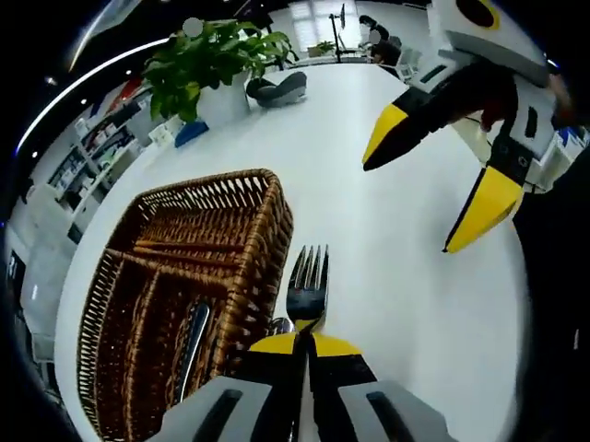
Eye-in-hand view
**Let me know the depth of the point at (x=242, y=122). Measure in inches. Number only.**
15.5

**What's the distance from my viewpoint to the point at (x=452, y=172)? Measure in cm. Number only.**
18.3

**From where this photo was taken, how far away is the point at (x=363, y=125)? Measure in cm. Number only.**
27.3

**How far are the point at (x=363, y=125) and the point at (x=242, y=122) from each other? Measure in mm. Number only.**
292

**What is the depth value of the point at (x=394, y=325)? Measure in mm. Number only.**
115

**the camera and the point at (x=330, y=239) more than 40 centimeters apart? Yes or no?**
No

